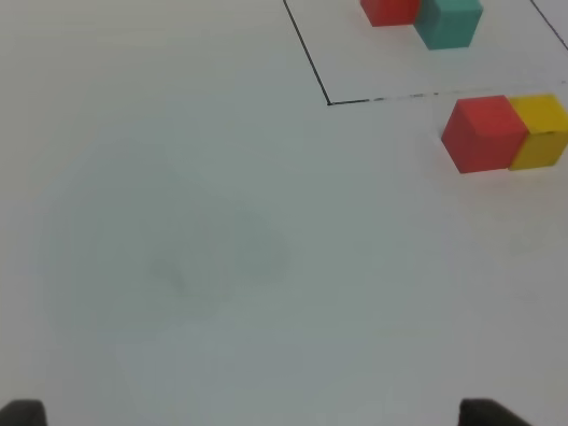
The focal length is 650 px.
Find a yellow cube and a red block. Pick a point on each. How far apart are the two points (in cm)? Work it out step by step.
Yellow cube: at (543, 115), depth ~ 48.5 cm
Red block: at (484, 135), depth ~ 47.7 cm
Offset across the image ~ 4.9 cm
Depth offset = 48.5 - 47.7 = 0.8 cm
Straight-line distance = sqrt(offset across the image**2 + depth offset**2) = sqrt(4.9**2 + 0.8**2) = 5.0 cm
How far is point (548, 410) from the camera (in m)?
0.38
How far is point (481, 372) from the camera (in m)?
0.40
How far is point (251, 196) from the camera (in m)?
0.47
